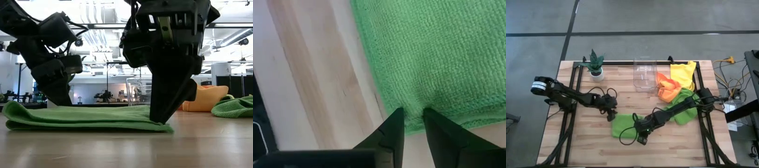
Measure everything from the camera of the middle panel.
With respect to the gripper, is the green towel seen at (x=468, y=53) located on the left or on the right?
Looks like right.

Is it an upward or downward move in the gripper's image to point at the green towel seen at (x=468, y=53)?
Up, toward the green towel seen at (x=468, y=53).

